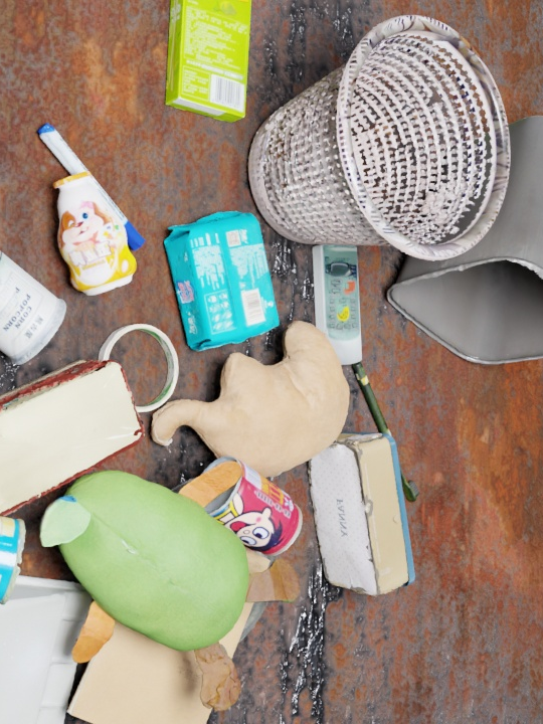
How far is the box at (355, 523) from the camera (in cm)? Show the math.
Edge pixels: (347, 433), (373, 596)
Physical span across the line of sight ≈ 17.8 cm
Span in the image = √((373 − 347)² + (596 − 433)²) = 165 px
Focal length ≈ 920 px
Depth = focal length × physical span ÷ span in the image = 920 × 17.8 ÷ 165 = 99.2 cm
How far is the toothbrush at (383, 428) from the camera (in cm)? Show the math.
Edge pixels: (357, 362), (414, 501)
Physical span across the line of sight ≈ 17.5 cm
Span in the image = √((414 − 357)² + (501 − 362)²) = 150 px
Depth = focal length × physical span ÷ span in the image = 920 × 17.5 ÷ 150 = 107.3 cm
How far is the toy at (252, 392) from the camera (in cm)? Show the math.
Edge pixels: (155, 443), (334, 350)
Physical span across the line of sight ≈ 20.5 cm
Span in the image = √((334 − 155)² + (443 − 350)²) = 202 px
Depth = focal length × physical span ÷ span in the image = 920 × 20.5 ÷ 202 = 93.4 cm
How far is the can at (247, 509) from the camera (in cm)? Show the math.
Edge pixels: (225, 489), (292, 544)
Physical span across the line of sight ≈ 8.4 cm
Span in the image = √((292 − 225)² + (544 − 489)²) = 87 px
Depth = focal length × physical span ÷ span in the image = 920 × 8.4 ÷ 87 = 88.8 cm
